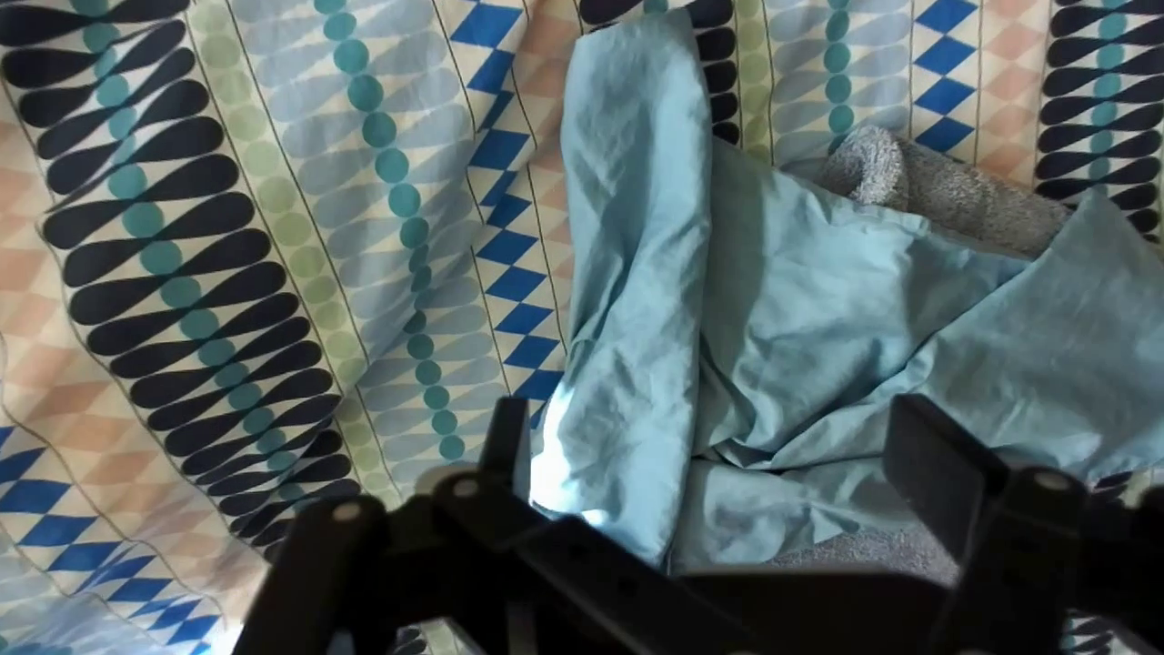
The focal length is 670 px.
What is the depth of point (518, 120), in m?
0.396
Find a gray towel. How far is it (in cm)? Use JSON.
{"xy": [982, 202], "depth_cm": 42.3}
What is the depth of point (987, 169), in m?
0.450
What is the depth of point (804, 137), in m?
0.432
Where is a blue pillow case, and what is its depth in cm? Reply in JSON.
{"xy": [818, 300], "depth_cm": 41.7}
